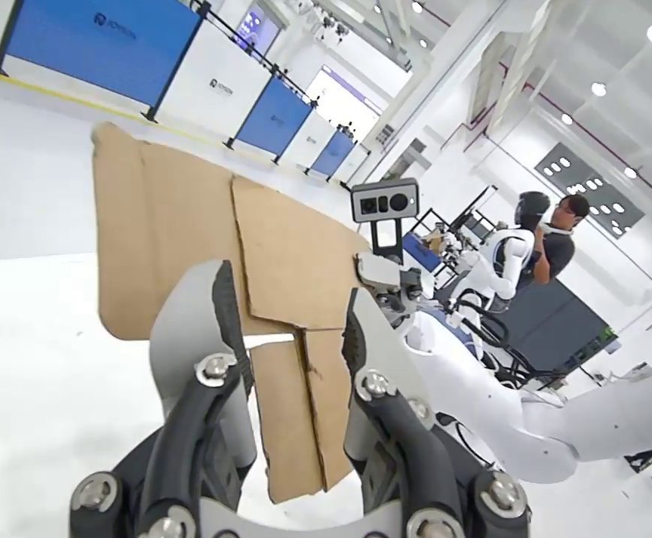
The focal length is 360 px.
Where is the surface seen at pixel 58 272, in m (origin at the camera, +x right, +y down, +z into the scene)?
(-0.390, 0.003, 0.492)

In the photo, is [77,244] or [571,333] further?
[571,333]

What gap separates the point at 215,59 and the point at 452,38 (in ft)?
14.906

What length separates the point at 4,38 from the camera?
2.107m

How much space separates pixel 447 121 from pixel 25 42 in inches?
288.12

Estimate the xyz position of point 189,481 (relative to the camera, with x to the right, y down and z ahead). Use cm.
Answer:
(-2.7, 4.2, 6.5)

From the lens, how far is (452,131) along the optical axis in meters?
7.891

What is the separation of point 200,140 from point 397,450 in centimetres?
439.2

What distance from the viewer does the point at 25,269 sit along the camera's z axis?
1.500 feet

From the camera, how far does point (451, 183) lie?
788.5 cm

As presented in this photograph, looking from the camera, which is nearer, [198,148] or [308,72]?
[198,148]

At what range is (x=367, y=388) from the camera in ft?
0.281

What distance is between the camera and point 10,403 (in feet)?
1.059

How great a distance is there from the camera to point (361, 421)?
84 mm

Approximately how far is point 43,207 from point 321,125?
15.572 ft

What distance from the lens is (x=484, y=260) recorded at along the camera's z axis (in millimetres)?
2374

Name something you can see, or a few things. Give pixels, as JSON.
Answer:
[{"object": "carton", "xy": [169, 246]}]

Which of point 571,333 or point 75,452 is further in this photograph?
point 571,333
